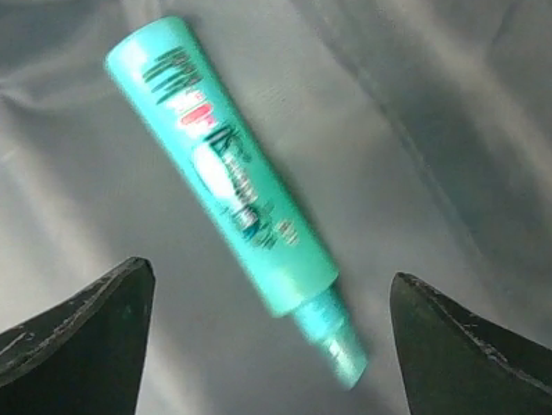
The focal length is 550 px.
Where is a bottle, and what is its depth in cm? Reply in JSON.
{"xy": [160, 65], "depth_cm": 21.7}
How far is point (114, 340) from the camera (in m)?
0.117
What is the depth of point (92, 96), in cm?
23.1
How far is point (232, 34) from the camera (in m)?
0.212
